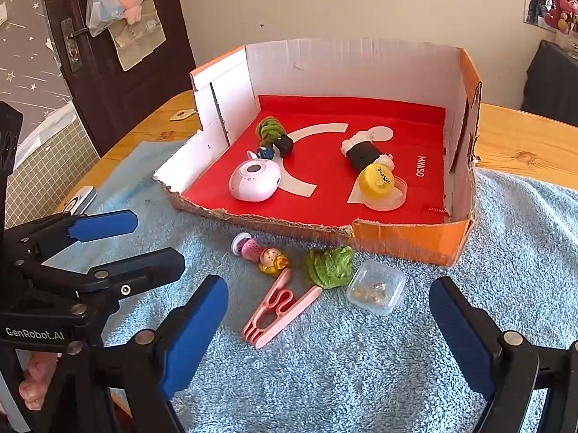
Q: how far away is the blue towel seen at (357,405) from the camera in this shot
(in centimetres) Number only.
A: 13
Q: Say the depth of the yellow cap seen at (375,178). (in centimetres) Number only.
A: 23
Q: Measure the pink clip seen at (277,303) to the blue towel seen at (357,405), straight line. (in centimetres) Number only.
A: 9
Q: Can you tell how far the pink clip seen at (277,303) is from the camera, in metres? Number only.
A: 0.18
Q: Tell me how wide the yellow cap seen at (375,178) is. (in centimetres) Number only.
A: 3
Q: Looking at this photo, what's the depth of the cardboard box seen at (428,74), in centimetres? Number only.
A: 28
